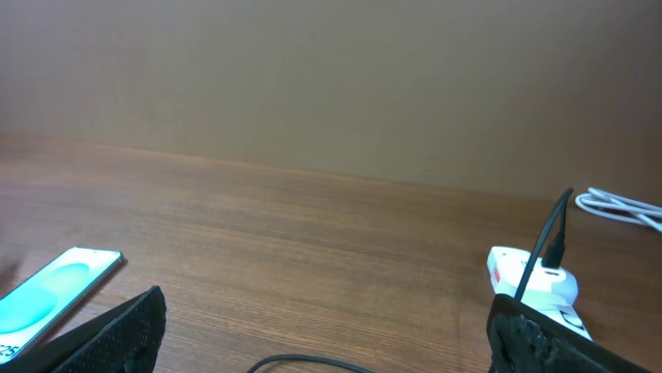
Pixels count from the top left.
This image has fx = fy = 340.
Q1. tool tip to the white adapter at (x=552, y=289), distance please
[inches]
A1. 12.0 in

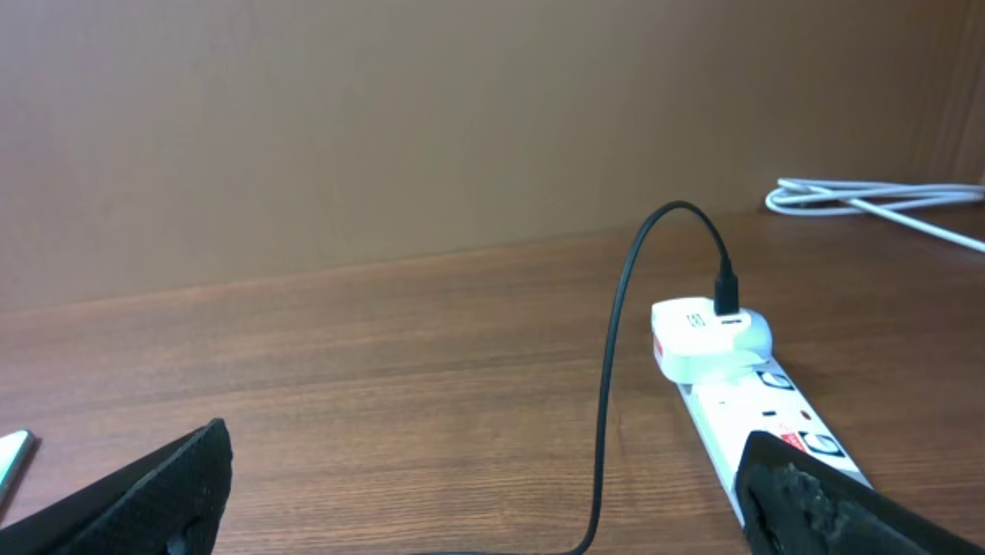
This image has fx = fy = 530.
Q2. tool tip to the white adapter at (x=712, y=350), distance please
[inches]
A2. 10.5 in

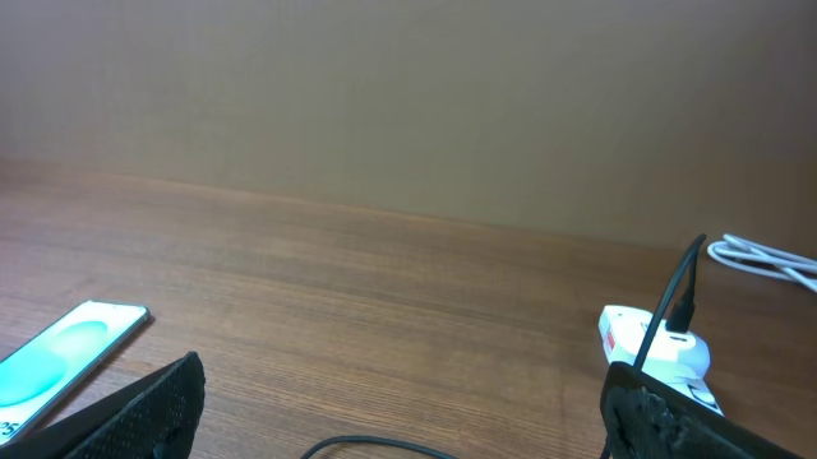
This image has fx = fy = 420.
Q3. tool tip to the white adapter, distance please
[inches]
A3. 12.0 in

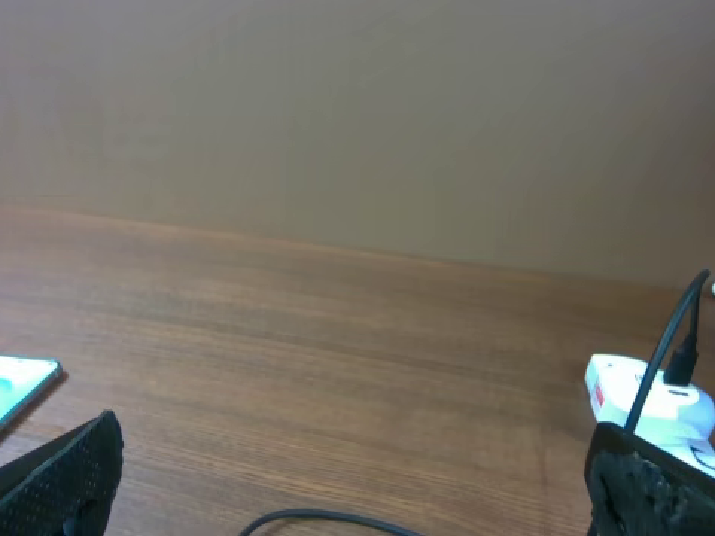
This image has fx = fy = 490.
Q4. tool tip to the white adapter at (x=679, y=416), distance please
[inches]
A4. 12.0 in

